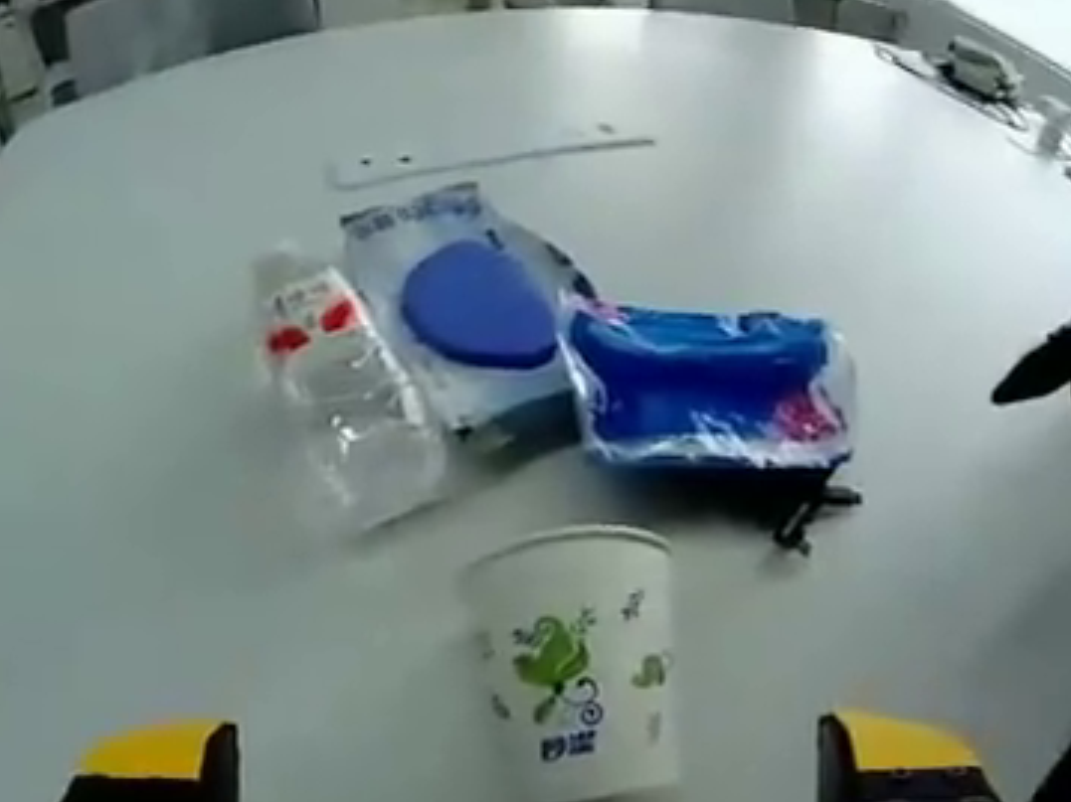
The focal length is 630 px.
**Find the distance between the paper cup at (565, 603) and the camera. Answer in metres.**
0.181 metres

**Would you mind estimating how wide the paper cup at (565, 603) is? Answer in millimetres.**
59 millimetres

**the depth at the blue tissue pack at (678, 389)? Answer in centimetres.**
26.7 centimetres

